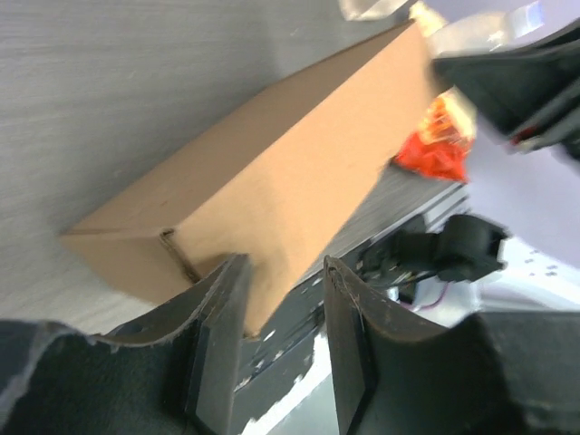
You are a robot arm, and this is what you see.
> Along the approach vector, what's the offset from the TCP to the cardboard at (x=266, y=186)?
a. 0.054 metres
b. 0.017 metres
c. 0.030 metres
c. 0.030 metres
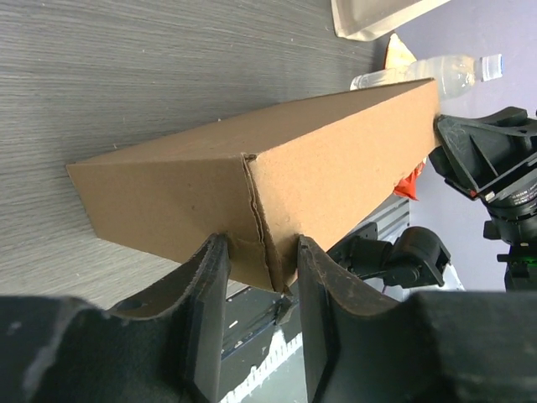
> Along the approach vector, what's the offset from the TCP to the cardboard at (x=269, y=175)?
0.009 metres.
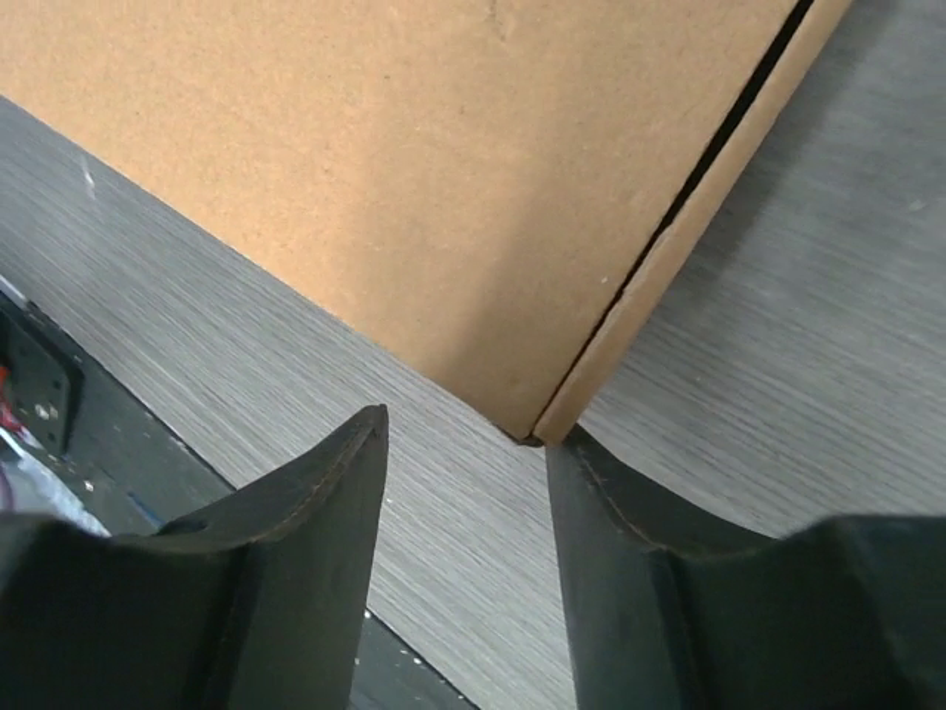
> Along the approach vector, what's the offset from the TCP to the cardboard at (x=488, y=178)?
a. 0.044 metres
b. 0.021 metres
b. 0.021 metres
